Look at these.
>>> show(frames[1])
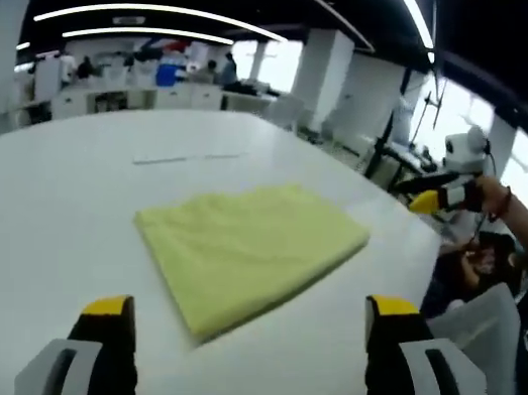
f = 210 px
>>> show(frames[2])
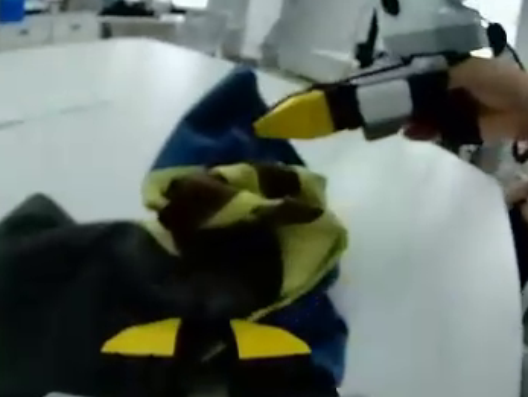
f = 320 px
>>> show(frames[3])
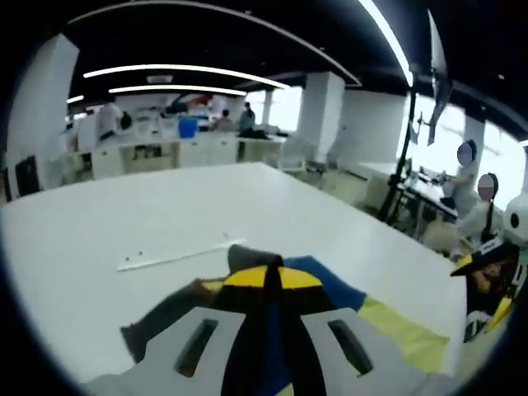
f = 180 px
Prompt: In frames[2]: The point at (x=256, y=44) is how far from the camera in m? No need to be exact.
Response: 3.9

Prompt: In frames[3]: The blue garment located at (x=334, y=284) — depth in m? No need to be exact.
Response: 0.3

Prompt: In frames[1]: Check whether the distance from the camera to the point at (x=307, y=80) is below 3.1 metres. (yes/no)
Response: No.

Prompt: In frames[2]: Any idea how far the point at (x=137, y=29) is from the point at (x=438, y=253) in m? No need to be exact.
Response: 2.8

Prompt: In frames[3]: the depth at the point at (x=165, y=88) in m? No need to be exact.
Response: 4.5

